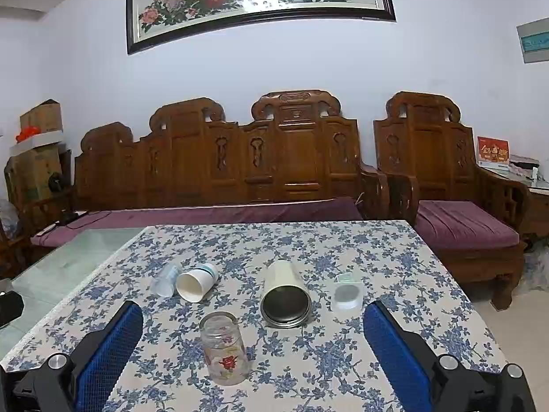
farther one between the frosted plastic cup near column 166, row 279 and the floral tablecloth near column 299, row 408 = frosted plastic cup
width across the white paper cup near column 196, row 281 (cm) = 6
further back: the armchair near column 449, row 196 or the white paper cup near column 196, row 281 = armchair
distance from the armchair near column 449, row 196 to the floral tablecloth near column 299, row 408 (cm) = 158
